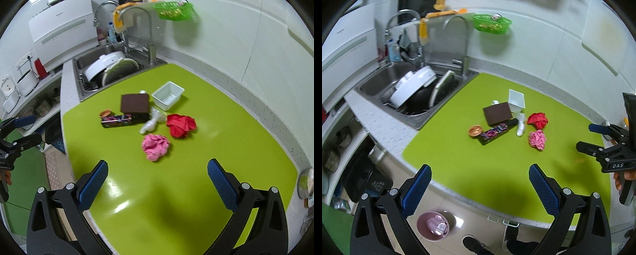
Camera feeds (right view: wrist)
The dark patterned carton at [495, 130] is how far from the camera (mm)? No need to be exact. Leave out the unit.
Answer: 288
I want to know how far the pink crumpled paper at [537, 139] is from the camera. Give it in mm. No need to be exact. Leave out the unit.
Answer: 281
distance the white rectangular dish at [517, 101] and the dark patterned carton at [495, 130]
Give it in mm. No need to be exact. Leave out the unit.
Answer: 180
